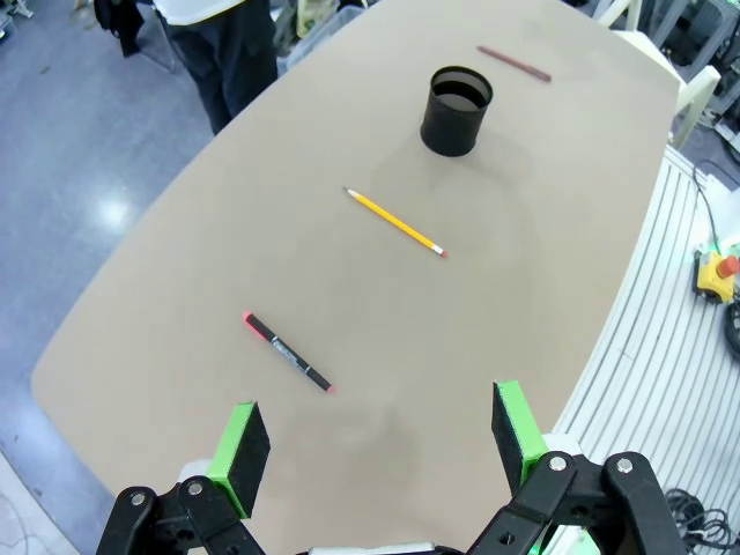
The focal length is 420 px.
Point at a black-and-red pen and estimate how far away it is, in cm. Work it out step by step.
Pixel: (288, 354)
Edges: (244, 315), (330, 390)
Apparent size = sqrt((330 - 244)^2 + (390 - 315)^2) = 114 px
Actual size: about 13.5 cm
Depth = focal length * actual size / apparent size = 420 * 13.5 / 114 = 49.7 cm
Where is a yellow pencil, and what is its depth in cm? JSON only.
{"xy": [396, 221], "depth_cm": 53.0}
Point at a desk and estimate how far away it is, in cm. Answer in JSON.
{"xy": [544, 265], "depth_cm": 52.1}
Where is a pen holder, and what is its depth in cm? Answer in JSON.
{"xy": [458, 112], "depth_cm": 47.9}
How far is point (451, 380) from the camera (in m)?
0.474
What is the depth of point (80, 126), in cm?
174.5
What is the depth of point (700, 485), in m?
0.545
